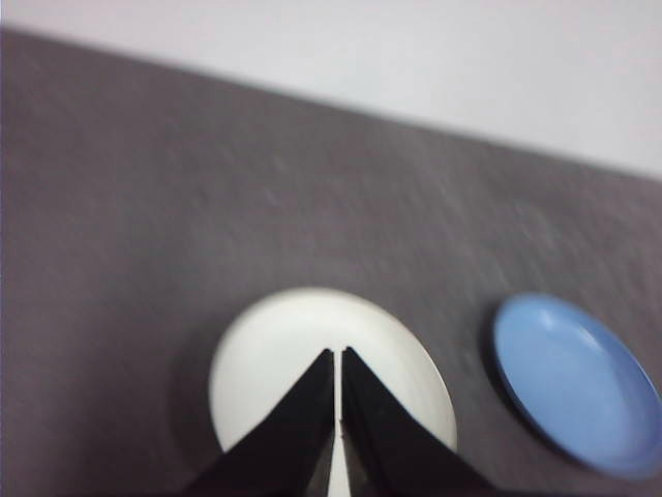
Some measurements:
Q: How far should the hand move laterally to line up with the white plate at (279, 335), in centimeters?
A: Should be 5.3 centimeters to the left.
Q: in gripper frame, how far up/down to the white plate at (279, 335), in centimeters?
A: It's 14.6 centimeters down.
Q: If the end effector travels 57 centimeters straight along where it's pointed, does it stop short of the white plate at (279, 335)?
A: no
